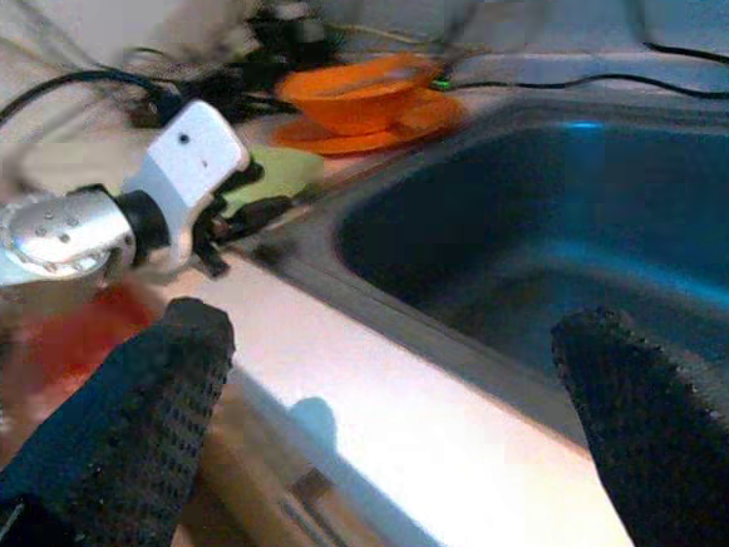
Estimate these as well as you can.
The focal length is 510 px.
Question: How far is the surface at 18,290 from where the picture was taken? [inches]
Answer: Close to 9.4 inches.

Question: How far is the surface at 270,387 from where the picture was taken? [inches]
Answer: Close to 10.6 inches.

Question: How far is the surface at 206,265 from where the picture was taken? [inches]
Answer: Close to 14.5 inches.

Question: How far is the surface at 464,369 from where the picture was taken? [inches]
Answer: Close to 9.8 inches.

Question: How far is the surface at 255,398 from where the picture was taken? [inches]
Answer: Close to 11.5 inches.

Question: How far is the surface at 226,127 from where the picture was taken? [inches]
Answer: Close to 10.9 inches.

